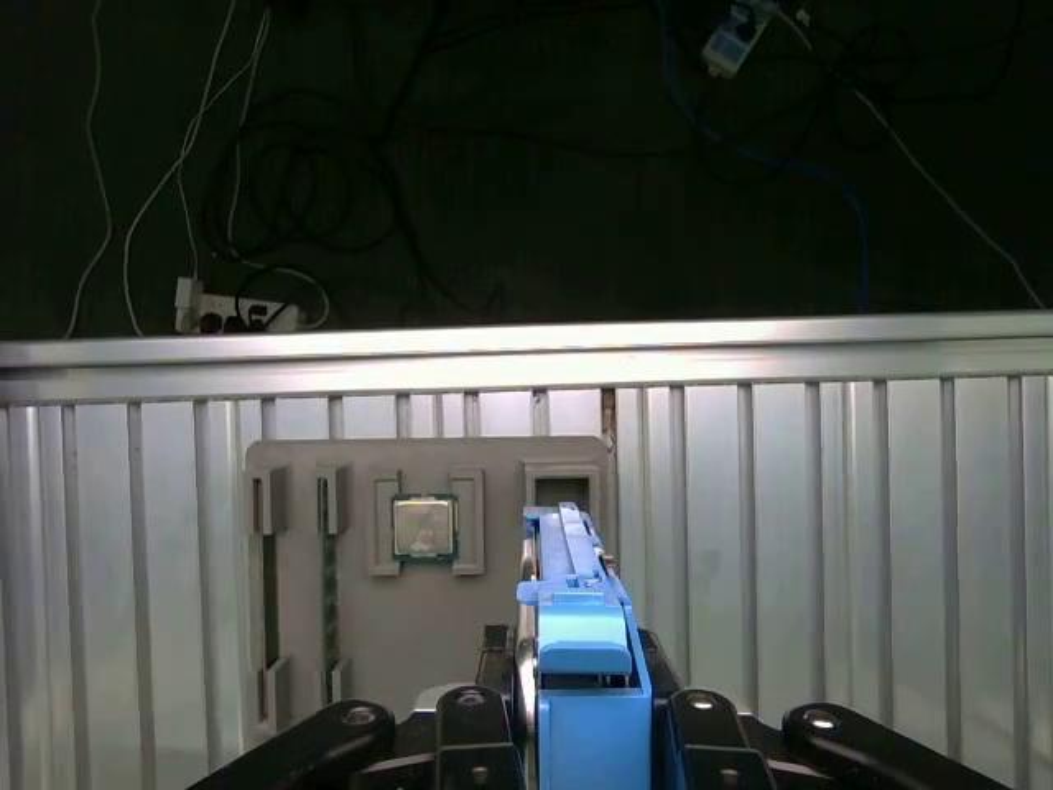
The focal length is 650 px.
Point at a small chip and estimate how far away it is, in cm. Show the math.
Position in the image: (425, 527)
Opposite edges: (392, 528), (456, 528)
Apparent size = 456 - 392 = 64 px
Actual size ≈ 3.5 cm
Distance = focal length · actual size / apparent size = 650 · 3.5 / 64 = 35.5 cm
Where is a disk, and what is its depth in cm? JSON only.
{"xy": [578, 634], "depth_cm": 11.8}
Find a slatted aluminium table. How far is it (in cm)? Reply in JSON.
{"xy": [823, 543], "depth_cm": 37.8}
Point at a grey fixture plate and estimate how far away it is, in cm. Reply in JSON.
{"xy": [356, 659], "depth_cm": 36.9}
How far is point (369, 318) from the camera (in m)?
1.205
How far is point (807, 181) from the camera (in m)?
1.212
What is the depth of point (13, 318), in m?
1.208
